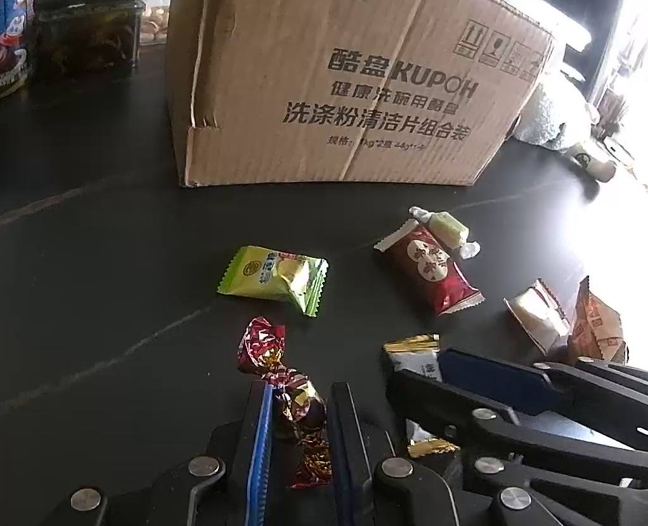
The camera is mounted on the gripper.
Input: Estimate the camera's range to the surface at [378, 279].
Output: Its depth is about 20.9 centimetres.
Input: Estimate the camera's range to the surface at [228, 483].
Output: Its depth is about 7.1 centimetres.
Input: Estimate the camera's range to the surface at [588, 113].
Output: Its depth is about 47.3 centimetres.
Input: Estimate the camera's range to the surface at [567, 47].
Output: Its depth is about 161.0 centimetres.
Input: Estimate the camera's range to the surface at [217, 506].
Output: Its depth is about 6.6 centimetres.
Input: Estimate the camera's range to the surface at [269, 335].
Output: Its depth is about 13.3 centimetres.
